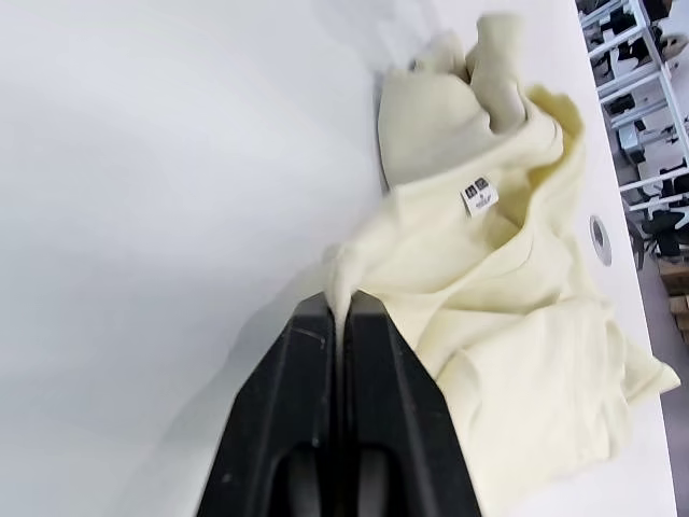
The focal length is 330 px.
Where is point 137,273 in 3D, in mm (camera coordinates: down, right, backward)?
(-1, -55, -87)

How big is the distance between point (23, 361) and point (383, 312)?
0.082m

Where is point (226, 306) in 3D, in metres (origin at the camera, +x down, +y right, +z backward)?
(0.009, -0.036, -0.099)

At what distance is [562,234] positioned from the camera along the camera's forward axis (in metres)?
0.216

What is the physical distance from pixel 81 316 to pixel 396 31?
209mm

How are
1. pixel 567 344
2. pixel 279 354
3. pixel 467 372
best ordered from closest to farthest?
pixel 279 354
pixel 467 372
pixel 567 344

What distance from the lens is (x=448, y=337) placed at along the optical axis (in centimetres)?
13.8

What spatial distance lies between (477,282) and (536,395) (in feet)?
0.236

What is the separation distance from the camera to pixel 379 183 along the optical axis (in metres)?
0.152

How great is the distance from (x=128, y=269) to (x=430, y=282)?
0.106 meters

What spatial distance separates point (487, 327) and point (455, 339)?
0.99 inches

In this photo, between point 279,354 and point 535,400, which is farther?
point 535,400

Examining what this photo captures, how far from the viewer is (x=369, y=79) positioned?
16.6 centimetres

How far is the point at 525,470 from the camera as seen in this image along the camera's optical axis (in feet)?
0.541

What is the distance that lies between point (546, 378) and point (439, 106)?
153 millimetres

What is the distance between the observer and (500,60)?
152mm

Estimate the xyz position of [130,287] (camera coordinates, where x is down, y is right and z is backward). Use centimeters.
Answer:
(0.3, -5.6, -8.6)

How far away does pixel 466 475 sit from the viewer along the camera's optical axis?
5.3cm

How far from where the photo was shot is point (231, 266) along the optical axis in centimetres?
10.3

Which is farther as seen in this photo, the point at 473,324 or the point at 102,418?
the point at 473,324

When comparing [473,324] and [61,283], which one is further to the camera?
[473,324]

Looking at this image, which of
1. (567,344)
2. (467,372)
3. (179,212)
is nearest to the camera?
(179,212)

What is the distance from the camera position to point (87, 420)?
0.077 m
